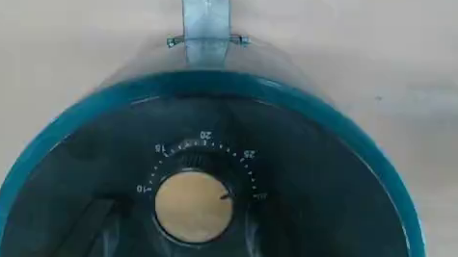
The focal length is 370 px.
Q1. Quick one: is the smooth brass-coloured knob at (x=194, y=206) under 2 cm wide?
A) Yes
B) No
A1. B

